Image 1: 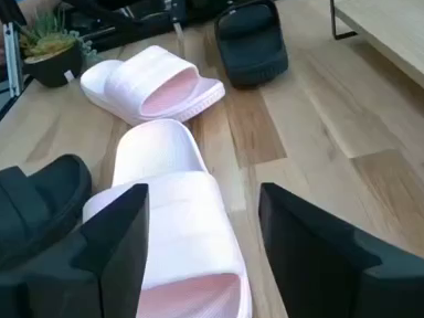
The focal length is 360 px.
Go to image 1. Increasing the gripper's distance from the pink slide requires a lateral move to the right.
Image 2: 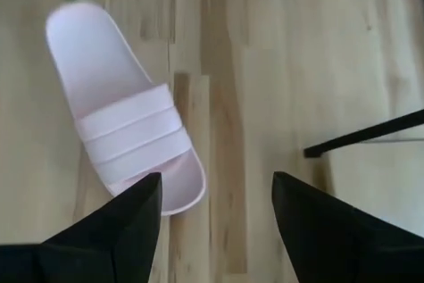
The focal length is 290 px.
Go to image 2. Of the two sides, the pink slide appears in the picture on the left.
